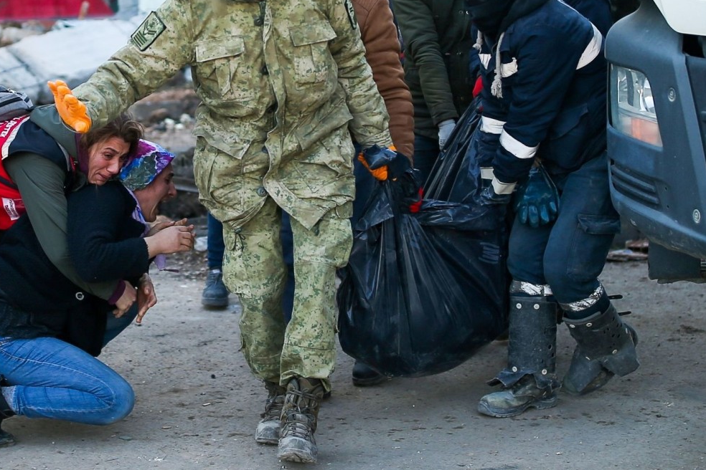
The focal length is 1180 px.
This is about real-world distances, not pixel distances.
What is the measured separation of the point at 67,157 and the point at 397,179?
1.12 metres

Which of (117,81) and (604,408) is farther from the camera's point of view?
(604,408)

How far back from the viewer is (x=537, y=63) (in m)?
3.85

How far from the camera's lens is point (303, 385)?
3.81m

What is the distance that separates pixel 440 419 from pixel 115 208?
1.36 meters

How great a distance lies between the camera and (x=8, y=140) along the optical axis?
12.2 ft

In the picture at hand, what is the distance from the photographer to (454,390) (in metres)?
4.50

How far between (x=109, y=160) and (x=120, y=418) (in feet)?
2.78

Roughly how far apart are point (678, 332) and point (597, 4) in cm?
160

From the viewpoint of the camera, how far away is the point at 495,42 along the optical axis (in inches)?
158

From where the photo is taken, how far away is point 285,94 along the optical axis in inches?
148

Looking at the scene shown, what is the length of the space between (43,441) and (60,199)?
84 centimetres

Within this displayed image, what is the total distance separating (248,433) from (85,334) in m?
0.65

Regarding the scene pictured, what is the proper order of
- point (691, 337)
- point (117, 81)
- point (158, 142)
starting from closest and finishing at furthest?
point (117, 81)
point (691, 337)
point (158, 142)

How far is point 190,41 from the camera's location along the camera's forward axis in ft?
12.2

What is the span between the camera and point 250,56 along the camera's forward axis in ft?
12.2

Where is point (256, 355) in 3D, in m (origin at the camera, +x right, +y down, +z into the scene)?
(-0.33, 0.41, 4.00)

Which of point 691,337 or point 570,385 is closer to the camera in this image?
point 570,385

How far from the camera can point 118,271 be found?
3729mm

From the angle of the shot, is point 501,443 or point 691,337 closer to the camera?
point 501,443

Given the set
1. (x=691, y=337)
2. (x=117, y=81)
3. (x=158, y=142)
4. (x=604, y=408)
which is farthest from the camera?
(x=158, y=142)

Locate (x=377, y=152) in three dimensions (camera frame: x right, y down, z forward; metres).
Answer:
(0.08, -0.28, 3.95)

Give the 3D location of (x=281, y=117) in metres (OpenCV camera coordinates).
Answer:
(-0.23, -0.38, 3.78)
